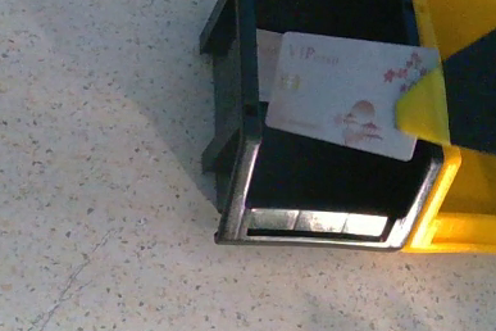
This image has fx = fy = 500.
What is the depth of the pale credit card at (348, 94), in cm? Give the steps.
Actual size ≈ 5.6 cm
Opposite edges: (337, 144), (362, 41)
Size in pixels = sqrt((362 - 337)^2 + (144 - 41)^2) = 106 px
Depth = focal length * actual size / size in pixels = 500 * 5.6 / 106 = 26.4 cm
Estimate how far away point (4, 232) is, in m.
0.275
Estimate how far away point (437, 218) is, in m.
0.306
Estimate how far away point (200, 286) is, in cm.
29.6
